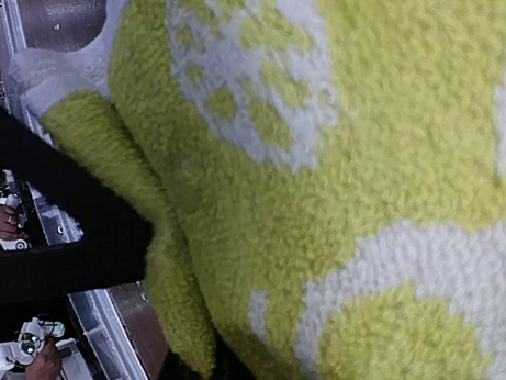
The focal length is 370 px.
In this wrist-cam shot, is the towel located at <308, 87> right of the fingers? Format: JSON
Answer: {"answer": true}
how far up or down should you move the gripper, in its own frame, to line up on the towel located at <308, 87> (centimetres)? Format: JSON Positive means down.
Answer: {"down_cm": -8}
